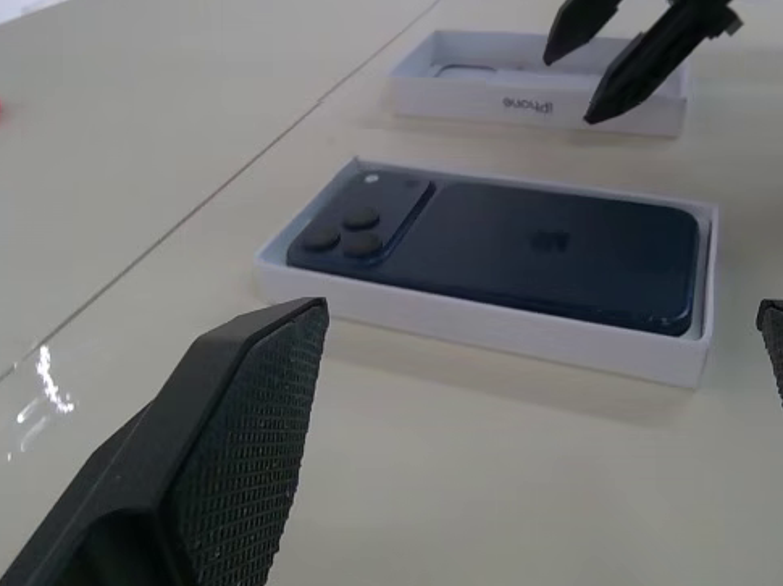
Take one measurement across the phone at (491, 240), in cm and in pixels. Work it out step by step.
True size ~ 15.0 cm
Opposite edges: (319, 211), (695, 275)
Apparent size = sqrt((695 - 319)**2 + (275 - 211)**2) = 381 px
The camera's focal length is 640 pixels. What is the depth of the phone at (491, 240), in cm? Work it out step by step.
Depth = focal length * true size / apparent size = 640 * 15.0 / 381 = 25.2 cm
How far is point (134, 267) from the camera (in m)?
0.293
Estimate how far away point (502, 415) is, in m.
0.210
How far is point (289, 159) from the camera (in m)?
0.368
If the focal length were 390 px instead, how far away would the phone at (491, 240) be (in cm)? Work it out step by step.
Depth = focal length * true size / apparent size = 390 * 15.0 / 381 = 15.4 cm
